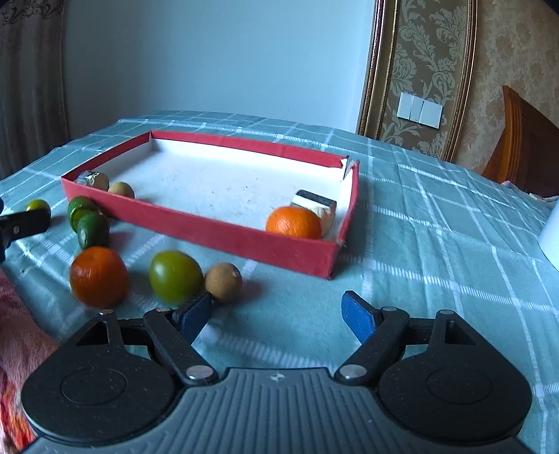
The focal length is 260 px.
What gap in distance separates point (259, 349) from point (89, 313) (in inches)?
4.65

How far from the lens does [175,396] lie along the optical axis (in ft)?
0.15

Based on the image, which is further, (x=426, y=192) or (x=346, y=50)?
(x=346, y=50)

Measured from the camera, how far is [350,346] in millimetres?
145

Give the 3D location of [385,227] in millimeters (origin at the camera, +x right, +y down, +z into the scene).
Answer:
(115, -6, 261)

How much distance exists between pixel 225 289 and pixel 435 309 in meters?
0.16

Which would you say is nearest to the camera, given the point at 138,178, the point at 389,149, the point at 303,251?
the point at 303,251

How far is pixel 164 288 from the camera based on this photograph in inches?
5.71

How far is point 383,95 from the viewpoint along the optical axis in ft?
2.30

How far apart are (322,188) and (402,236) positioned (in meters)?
0.11

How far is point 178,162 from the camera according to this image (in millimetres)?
340

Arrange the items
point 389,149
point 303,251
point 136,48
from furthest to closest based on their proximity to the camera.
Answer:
point 136,48
point 389,149
point 303,251

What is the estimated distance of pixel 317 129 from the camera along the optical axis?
584 millimetres

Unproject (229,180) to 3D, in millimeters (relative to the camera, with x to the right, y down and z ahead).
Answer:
(-57, -64, 308)

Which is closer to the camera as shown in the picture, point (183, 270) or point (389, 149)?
point (183, 270)

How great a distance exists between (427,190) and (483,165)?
33.11 inches

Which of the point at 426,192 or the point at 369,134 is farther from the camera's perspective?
the point at 369,134

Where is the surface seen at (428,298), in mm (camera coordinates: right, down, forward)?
(123, 53, 182)

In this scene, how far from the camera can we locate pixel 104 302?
0.14 metres

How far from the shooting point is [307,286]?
18.6cm

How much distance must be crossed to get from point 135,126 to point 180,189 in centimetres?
40.9

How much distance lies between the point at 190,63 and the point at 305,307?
916mm

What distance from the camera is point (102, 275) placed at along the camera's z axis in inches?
5.36
